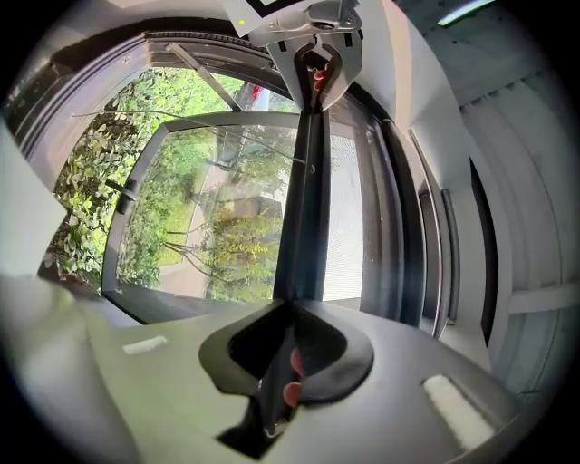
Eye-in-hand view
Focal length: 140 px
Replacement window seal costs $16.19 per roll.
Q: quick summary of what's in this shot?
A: A fisheye view past pale gripper parts and a dark upright bar toward a dark-framed window, with leafy plants outside.
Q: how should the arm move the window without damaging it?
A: Push slowly on the frame and keep pressure off the glass.
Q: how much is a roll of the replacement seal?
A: A roll costs $16.19.
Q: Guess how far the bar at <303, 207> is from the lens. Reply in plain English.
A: From where the picture was taken, the bar at <303, 207> is about 12.6 centimetres away.
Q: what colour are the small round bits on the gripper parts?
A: Reddish.
